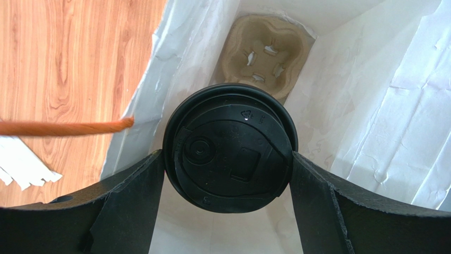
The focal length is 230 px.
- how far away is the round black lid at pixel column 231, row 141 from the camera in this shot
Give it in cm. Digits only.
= 13.1
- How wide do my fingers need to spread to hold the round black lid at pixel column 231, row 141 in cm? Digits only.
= 8.1
